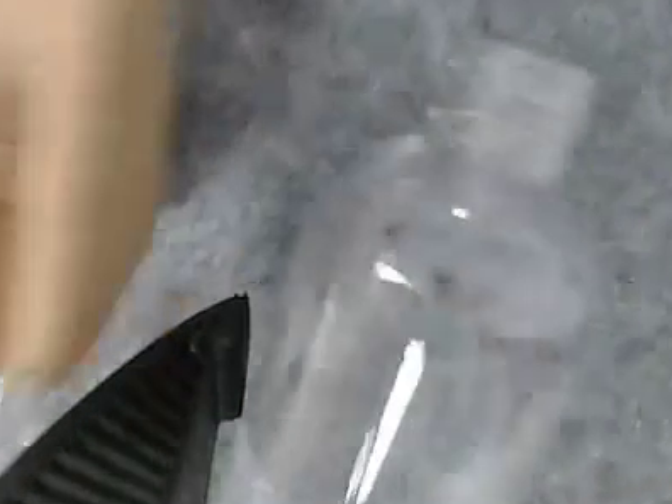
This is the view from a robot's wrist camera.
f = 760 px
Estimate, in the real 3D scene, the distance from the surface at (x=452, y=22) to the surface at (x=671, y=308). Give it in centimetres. roughly 6.4 centimetres
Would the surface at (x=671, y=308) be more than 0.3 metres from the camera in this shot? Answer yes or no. no
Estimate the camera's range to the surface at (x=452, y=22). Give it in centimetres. roughly 12.5 centimetres
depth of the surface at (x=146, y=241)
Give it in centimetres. roughly 12.8 centimetres
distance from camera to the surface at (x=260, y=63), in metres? roughly 0.126 metres
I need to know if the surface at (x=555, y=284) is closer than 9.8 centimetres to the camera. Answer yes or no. no
